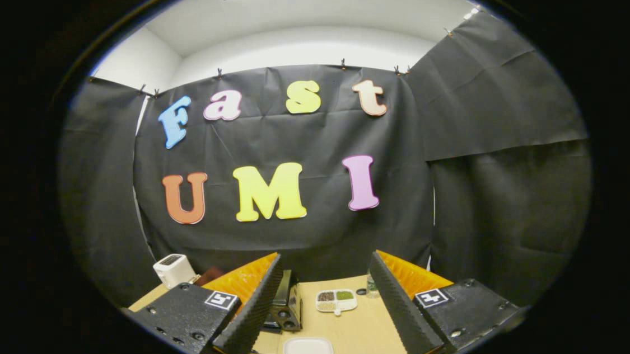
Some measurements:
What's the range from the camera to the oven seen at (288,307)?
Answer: About 34.7 cm.
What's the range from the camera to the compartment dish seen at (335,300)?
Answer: About 54.3 cm.
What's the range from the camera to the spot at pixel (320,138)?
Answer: About 93.7 cm.
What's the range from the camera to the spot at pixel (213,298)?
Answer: About 5.9 cm.
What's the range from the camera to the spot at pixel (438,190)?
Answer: About 81.7 cm.
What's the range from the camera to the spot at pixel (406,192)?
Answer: About 89.8 cm.
